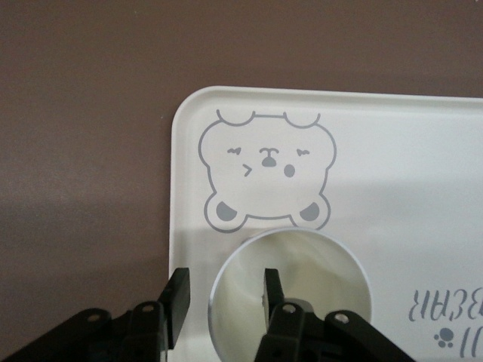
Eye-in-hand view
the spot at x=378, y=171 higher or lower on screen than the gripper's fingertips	Higher.
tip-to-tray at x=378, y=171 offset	11.5 centimeters to the right, 6.6 centimeters up, 6.8 centimeters forward.
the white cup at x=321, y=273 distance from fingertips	7.3 centimeters.
